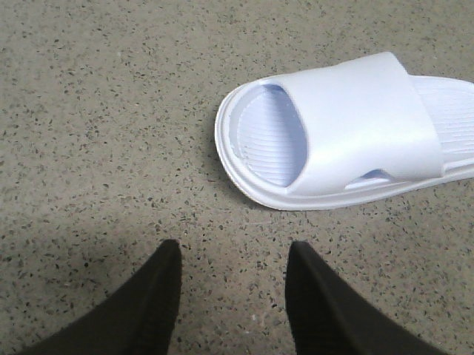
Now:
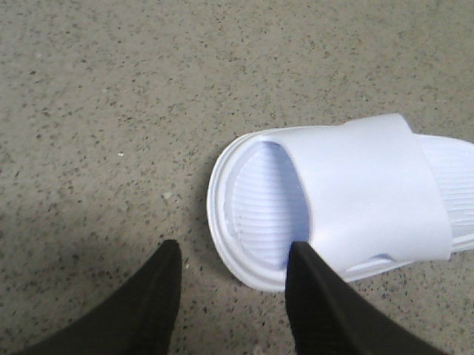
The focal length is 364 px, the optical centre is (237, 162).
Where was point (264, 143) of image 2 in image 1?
[265, 88]
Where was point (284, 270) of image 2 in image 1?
[287, 188]
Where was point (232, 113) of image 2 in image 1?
[236, 68]
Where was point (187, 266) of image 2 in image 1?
[202, 193]
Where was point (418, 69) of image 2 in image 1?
[415, 22]
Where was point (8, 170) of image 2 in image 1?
[42, 119]
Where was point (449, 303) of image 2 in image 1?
[454, 226]
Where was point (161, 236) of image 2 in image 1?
[178, 170]
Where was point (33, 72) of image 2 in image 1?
[57, 40]
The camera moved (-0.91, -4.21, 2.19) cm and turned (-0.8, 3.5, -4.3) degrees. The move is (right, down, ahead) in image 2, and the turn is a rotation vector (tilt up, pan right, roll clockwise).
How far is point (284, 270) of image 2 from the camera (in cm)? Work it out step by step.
In image 1: (287, 188)
Lens distortion: small
Corrected for the turn = (287, 188) rotated by (0.8, -3.5, 4.3) degrees = (263, 186)
Shift in y = 186 - 270 = -84 px
Pixels from centre = 186 - 162 = 24 px
Depth = (focal length * move down - pixels from centre * move ahead) / shift = (364 * (-4.21) - 24 * 2.19) / (-84) = (-1532.44 - 52.56) / (-84) = -1585 / (-84) = 18.9 cm
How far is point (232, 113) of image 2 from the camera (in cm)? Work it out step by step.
In image 1: (236, 68)
Lens distortion: small
Corrected for the turn = (236, 68) rotated by (0.8, -3.5, 4.3) degrees = (221, 62)
Shift in y = 62 - 113 = -51 px
Pixels from centre = 62 - 162 = -100 px
Depth = (focal length * move down - pixels from centre * move ahead) / shift = (364 * (-4.21) - (-100) * 2.19) / (-51) = (-1532.44 - (-219)) / (-51) = -1313.44 / (-51) = 25.8 cm
